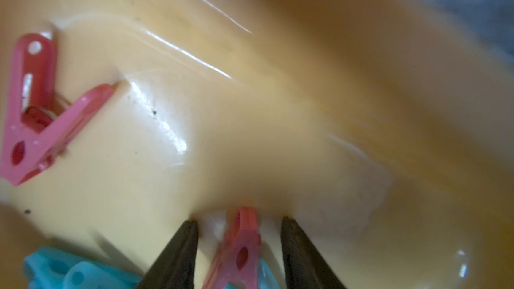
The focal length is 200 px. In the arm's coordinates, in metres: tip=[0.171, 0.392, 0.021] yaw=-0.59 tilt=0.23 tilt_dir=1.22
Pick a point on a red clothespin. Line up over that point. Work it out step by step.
Red clothespin: at (242, 252)
Spot straight below the gripper: (241, 230)
Offset right in the picture ≈ 0.001 m
Offset up in the picture ≈ -0.002 m
Picture right, in the arm's axes = (cos(yaw), sin(yaw)) = (cos(-0.59), sin(-0.59)) = (0.831, -0.556)
Picture up, in the arm's axes = (-sin(yaw), cos(yaw)) = (0.556, 0.831)
Move = offset right × picture right + offset up × picture up = 0.001 × (0.831, -0.556) + (-0.002) × (0.556, 0.831) = (0.000, -0.002) m
Goal = tip + move = (0.171, 0.392) + (0.000, -0.002) = (0.171, 0.390) m
Length of the move = √(0.000² + (-0.002)²) = 0.002 m
Lined up already (within 0.02 m)? 0.002 < 0.02, so yes
